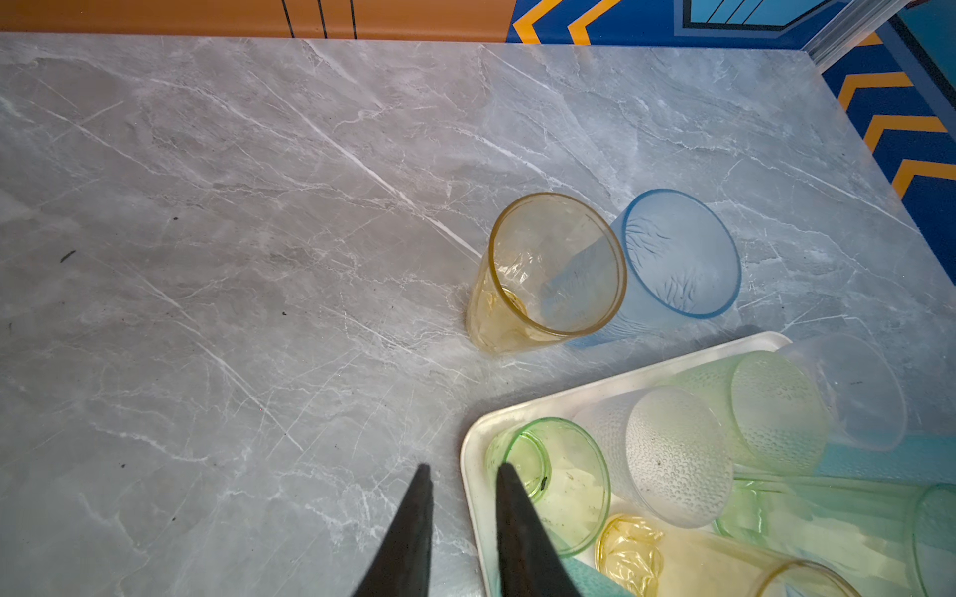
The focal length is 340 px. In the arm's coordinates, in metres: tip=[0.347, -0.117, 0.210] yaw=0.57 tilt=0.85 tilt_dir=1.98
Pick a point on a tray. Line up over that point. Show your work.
Tray: pixel (559, 405)
Going straight down, the gripper lands at: (419, 449)
Gap right in the picture ≈ 0.124 m
Gap up in the picture ≈ 0.032 m
Picture right, in the arm's axes = (cos(yaw), sin(yaw)) = (cos(0.57), sin(0.57)) = (0.842, 0.540)
Picture up, in the arm's axes = (-sin(yaw), cos(yaw)) = (-0.540, 0.842)
Move = gap right * picture right + gap up * picture up = 0.124 * (0.842, 0.540) + 0.032 * (-0.540, 0.842) = (0.087, 0.094) m
Target = tip + move = (0.347, -0.117) + (0.087, 0.094) = (0.434, -0.023) m
Length of the move = sqrt(0.087^2 + 0.094^2) = 0.128 m
Lined up before the move (within 0.02 m)? 0.128 >= 0.02, so no
